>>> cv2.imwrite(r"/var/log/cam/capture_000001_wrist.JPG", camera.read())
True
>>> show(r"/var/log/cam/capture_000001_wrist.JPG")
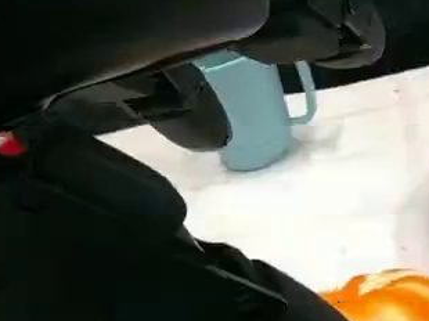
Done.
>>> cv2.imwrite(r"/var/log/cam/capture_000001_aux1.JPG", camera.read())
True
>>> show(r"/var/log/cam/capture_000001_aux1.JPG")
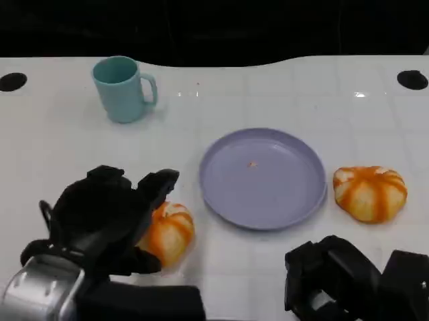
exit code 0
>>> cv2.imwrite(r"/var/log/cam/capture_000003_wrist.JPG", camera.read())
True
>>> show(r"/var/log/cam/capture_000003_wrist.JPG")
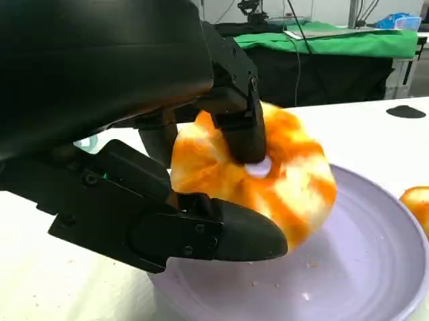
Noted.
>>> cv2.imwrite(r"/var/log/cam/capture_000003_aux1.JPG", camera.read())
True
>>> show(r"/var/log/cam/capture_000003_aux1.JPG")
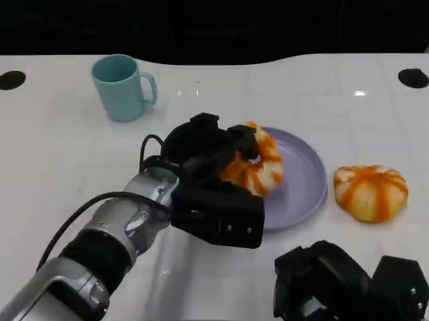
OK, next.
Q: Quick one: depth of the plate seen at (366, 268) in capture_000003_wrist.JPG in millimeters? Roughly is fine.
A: 183 millimeters
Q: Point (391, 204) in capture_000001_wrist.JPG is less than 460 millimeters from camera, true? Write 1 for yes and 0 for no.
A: 1
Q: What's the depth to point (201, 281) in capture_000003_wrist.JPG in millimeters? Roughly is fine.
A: 182 millimeters
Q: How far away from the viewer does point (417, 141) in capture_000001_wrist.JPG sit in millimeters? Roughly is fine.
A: 413 millimeters
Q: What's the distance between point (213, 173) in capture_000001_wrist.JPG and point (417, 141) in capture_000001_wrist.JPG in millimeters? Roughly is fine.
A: 177 millimeters
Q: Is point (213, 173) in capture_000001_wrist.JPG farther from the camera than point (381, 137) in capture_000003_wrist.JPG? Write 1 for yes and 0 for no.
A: 1
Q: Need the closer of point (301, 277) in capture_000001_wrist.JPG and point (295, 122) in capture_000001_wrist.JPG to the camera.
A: point (301, 277) in capture_000001_wrist.JPG
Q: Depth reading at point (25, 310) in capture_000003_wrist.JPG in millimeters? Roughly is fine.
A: 172 millimeters
